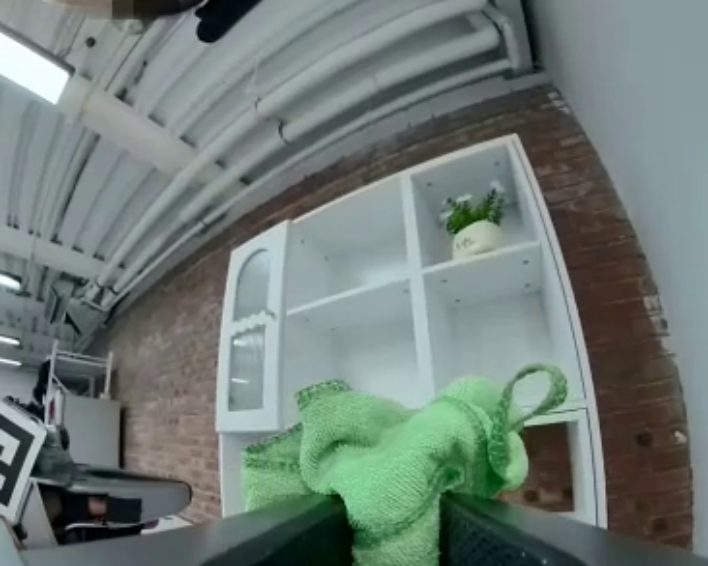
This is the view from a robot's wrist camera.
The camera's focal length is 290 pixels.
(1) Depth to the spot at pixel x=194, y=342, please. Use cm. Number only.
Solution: 169.3
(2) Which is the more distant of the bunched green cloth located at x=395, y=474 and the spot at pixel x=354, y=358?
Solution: spot at pixel x=354, y=358
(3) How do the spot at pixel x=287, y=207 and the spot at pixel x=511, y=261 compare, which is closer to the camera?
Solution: spot at pixel x=511, y=261
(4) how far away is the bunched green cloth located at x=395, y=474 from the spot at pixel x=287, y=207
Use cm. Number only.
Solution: 165.3
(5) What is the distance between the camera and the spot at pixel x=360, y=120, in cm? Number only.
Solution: 132.9
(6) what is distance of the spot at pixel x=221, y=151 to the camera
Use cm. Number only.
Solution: 142.5
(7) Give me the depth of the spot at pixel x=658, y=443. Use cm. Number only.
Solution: 41.6
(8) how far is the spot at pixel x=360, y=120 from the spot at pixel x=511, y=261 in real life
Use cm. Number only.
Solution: 107.2
